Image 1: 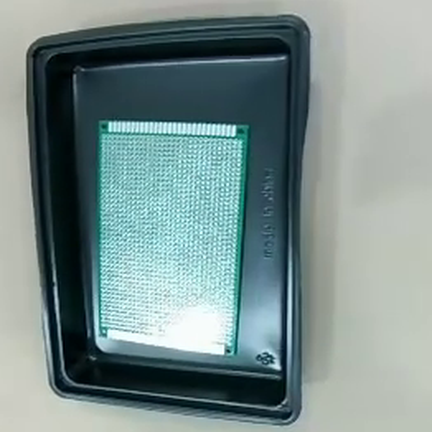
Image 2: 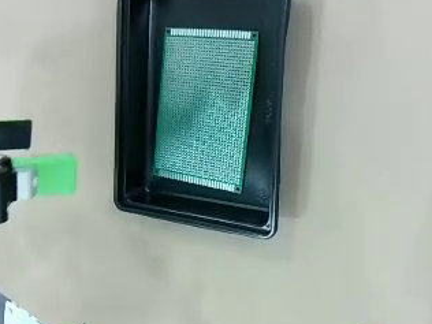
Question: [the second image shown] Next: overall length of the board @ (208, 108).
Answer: Maybe 12 cm.

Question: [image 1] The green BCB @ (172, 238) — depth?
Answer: About 30 cm from the camera.

